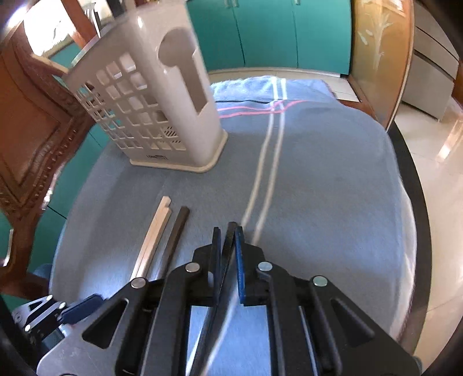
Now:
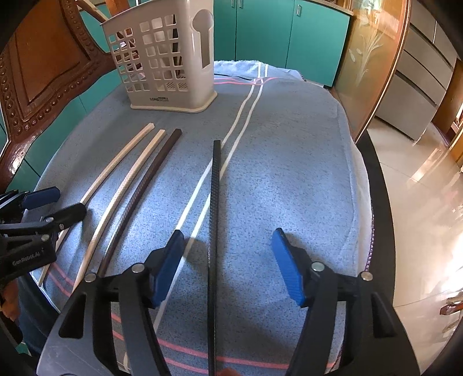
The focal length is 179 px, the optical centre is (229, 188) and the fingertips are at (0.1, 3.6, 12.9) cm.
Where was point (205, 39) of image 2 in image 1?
[190, 71]
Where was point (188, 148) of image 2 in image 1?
[201, 238]
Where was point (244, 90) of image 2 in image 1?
[262, 123]
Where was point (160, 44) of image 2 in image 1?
[129, 97]
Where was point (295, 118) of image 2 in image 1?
[334, 172]
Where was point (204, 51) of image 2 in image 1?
[193, 89]
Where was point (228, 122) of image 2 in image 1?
[247, 189]
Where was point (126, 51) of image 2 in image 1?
[98, 108]
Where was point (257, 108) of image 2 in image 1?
[282, 159]
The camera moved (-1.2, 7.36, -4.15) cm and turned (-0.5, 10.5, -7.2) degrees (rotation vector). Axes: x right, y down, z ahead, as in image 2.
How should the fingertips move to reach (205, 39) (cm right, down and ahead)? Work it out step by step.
In image 1: (190, 71)
Lens distortion: too large to triangulate
Depth ≈ 15.0 cm
Right of the camera ≈ -2.7 cm
Down from the camera ≈ -17.0 cm
From the fingertips = (right, down, depth) − fingertips = (-2.7, -17.0, 15.0) − (0.1, 3.6, 12.9) = (-2.8, -20.6, 2.1) cm
Would the fingertips close on that exact spot? no
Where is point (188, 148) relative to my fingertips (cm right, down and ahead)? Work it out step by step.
In image 1: (201, 238)
Lens distortion: small
With the camera's turn undone = (201, 238) rotated by (0.5, -10.5, 7.2) degrees = (160, 233)
Disparity in y = 233 − 148 = 85 px
Pixels from centre = 233 − 188 = 45 px
Depth = (focal length × move down − pixels from centre × move ahead) / disparity = (179 × 7.36 − 45 × (-4.15)) / 85 = (1317.44 − (-186.75)) / 85 = 1504.19 / 85 = 17.7 cm
Right of the camera = (x − centre x) × depth / focal length = (188 − 229) × 17.7 / 179 = -4.1 cm
Down from the camera = (y − centre y) × depth / focal length = (148 − 188) × 17.7 / 179 = -4.0 cm
From the fingertips = (right, down, depth) − fingertips = (-4.1, -4.0, 17.7) − (0.1, 3.6, 12.9) = (-4.2, -7.6, 4.8) cm
Would the fingertips close on that exact spot? no
